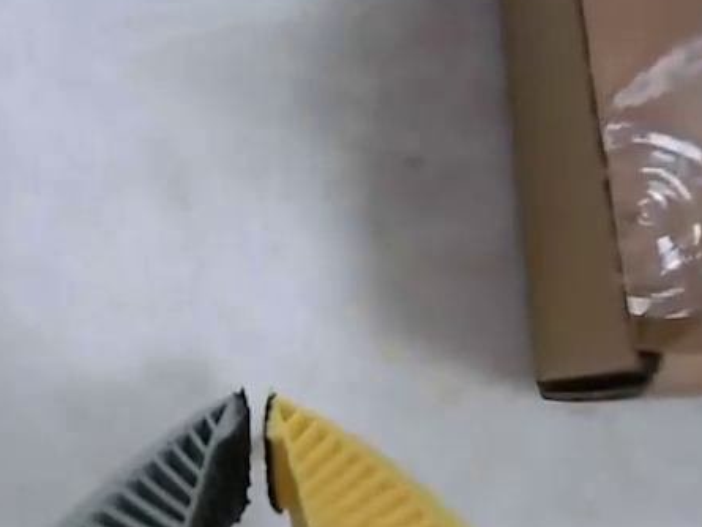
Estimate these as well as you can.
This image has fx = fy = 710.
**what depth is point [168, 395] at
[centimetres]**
~15.1 cm

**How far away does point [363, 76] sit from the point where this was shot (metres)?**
~0.168 m

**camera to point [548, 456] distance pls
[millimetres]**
~154 mm

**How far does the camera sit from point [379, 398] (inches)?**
~6.0 in

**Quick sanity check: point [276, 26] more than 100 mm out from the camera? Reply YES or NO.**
YES

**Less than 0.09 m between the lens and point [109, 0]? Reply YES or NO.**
NO

